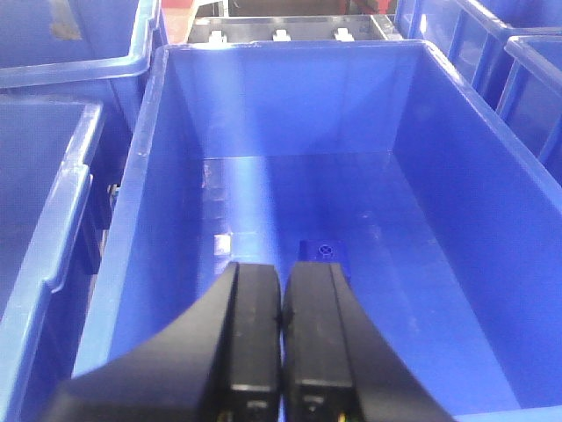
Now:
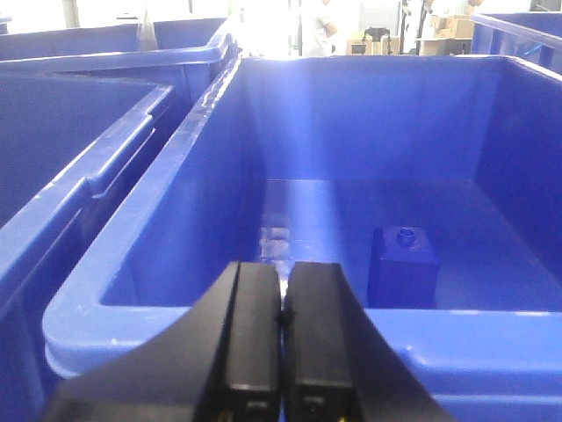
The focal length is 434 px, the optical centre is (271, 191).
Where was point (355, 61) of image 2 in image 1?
[282, 47]
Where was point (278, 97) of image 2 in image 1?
[209, 85]
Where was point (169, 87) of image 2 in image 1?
[98, 108]
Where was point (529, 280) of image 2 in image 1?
[426, 260]
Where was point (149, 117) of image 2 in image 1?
[86, 167]
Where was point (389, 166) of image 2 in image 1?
[318, 142]
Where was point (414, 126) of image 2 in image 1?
[340, 106]
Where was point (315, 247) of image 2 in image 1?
[254, 239]
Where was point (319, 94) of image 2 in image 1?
[249, 81]
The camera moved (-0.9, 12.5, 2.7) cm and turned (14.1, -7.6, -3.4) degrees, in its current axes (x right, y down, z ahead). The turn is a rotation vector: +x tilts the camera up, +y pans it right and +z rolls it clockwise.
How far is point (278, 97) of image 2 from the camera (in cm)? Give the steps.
Same point in image 1: (209, 85)
Lens distortion: small
Corrected for the turn = (209, 85) rotated by (-14.1, 7.6, 3.4) degrees = (271, 193)
Parallax in y = 193 - 97 = 96 px
Pixels from centre = 193 - 191 = 2 px
Depth = (focal length * move down - pixels from centre * move ahead) / parallax = (434 * 12.5 - 2 * 2.7) / 96 = (5425 - 5.4) / 96 = 5419.6 / 96 = 56.5 cm
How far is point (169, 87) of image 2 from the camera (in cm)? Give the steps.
Same point in image 1: (98, 108)
Lens distortion: small
Corrected for the turn = (98, 108) rotated by (-14.1, 7.6, 3.4) degrees = (166, 209)
Parallax in y = 209 - 87 = 122 px
Pixels from centre = 209 - 191 = 18 px
Depth = (focal length * move down - pixels from centre * move ahead) / parallax = (434 * 12.5 - 18 * 2.7) / 122 = (5425 - 48.6) / 122 = 5376.4 / 122 = 44.1 cm
